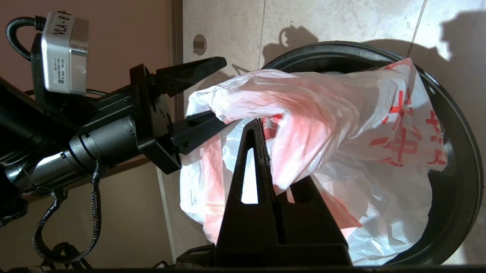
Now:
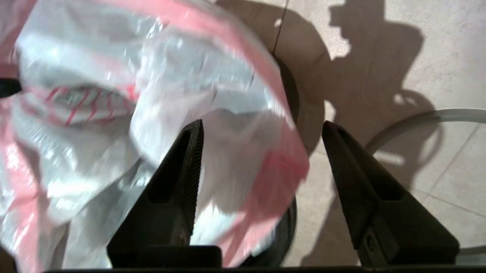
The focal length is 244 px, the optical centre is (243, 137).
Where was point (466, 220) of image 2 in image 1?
out of view
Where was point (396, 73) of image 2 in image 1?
out of view
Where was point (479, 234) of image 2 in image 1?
out of view
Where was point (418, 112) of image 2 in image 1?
out of view
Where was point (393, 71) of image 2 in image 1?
out of view
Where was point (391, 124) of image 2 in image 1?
out of view
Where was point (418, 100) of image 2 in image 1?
out of view
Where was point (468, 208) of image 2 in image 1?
out of view
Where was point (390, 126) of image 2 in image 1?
out of view
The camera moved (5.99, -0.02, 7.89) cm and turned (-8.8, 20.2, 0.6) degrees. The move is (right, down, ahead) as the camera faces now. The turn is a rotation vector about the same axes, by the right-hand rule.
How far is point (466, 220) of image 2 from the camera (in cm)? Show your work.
Match in image 1: out of view, so can't triangulate
Depth by eye ≈ 36.6 cm
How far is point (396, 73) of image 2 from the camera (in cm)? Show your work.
Match in image 1: out of view, so can't triangulate
Depth by eye ≈ 33.5 cm
